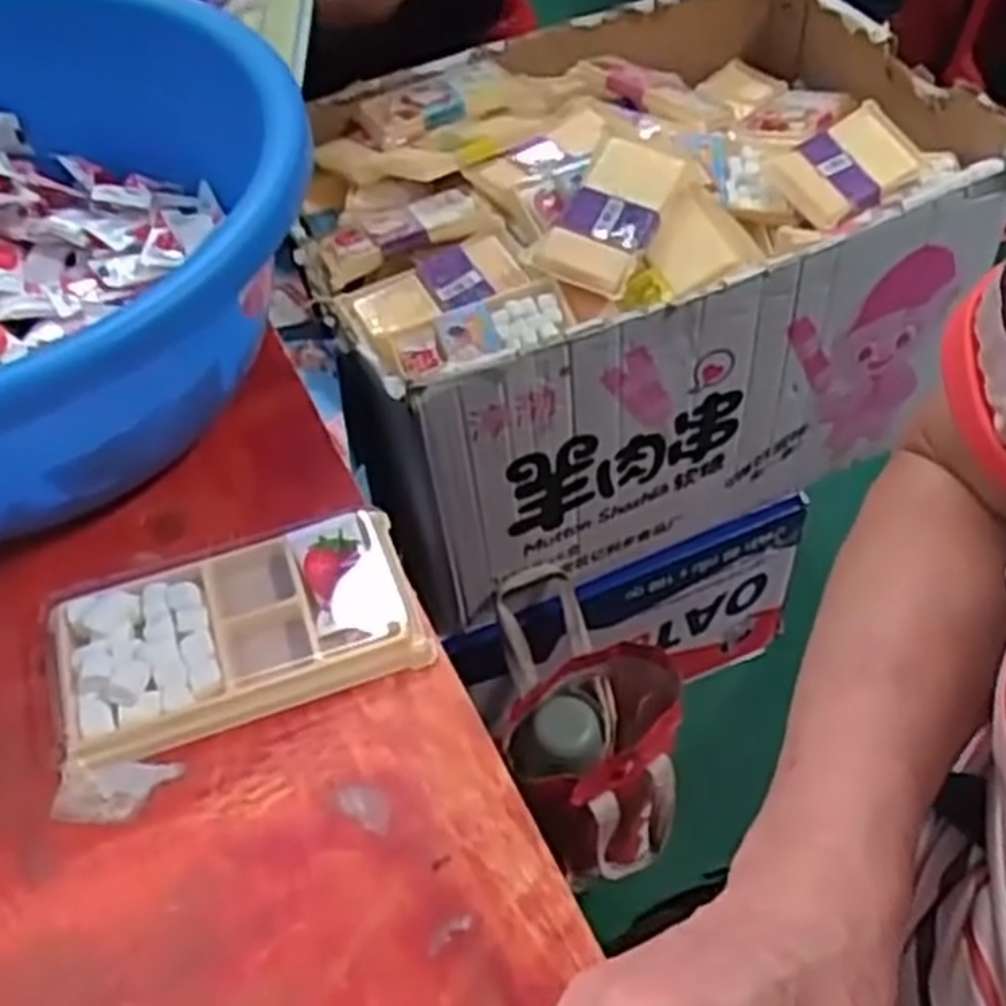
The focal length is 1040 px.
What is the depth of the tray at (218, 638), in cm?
40.8
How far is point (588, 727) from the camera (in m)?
0.862
